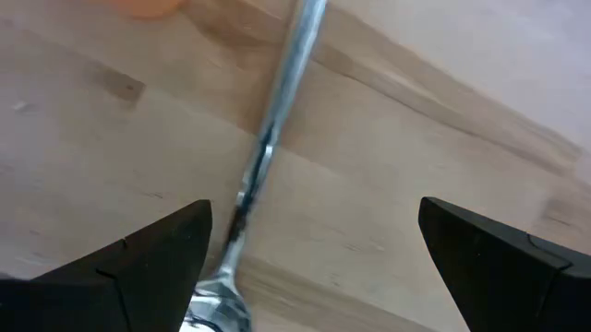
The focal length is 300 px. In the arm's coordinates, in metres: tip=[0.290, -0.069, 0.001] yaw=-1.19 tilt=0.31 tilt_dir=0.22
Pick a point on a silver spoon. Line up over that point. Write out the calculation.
Silver spoon: at (268, 138)
Going straight down, the gripper lands at: (318, 207)
Offset right in the picture ~ -0.020 m
Offset up in the picture ~ 0.028 m
Picture right, in the arm's axes = (cos(yaw), sin(yaw)) = (cos(-1.19), sin(-1.19)) = (0.372, -0.928)
Picture up, in the arm's axes = (-sin(yaw), cos(yaw)) = (0.928, 0.372)
Move = offset right * picture right + offset up * picture up = -0.020 * (0.372, -0.928) + 0.028 * (0.928, 0.372) = (0.019, 0.029) m
New position = tip + move = (0.290, -0.069) + (0.019, 0.029) = (0.309, -0.040) m
Length of the move = sqrt(0.019**2 + 0.029**2) = 0.035 m
Lined up to begin with (within 0.02 m)? 0.035 >= 0.02, so no
